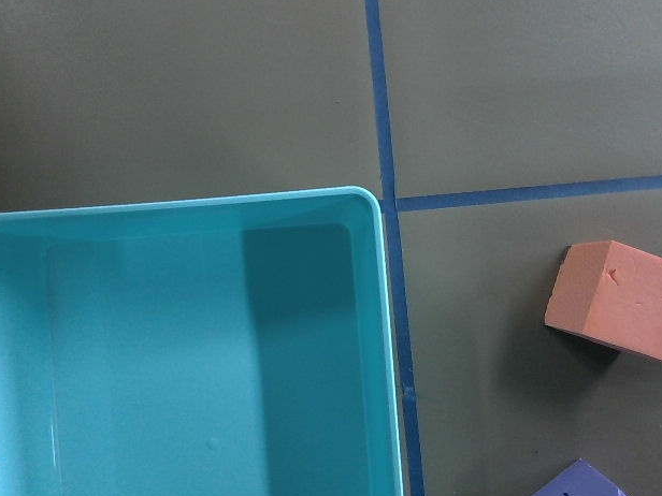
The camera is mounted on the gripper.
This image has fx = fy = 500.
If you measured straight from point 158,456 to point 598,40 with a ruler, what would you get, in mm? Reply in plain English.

Between point 158,456 and point 598,40, the distance is 442 mm.

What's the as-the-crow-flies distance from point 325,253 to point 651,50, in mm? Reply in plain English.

A straight line from point 325,253 to point 651,50 would be 286 mm long.

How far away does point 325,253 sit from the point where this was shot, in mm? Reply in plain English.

The photo places point 325,253 at a depth of 361 mm.

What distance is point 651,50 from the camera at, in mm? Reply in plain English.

From the lens, point 651,50 is about 370 mm away.

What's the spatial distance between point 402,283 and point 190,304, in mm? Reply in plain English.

A string stretched from point 402,283 to point 190,304 would measure 153 mm.

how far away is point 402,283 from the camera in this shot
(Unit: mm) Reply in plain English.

Point 402,283 has a depth from the camera of 363 mm.

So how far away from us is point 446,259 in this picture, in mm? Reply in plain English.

Point 446,259 sits 364 mm from the camera.

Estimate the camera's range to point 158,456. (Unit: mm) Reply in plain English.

The z-distance from the camera to point 158,456 is 355 mm.

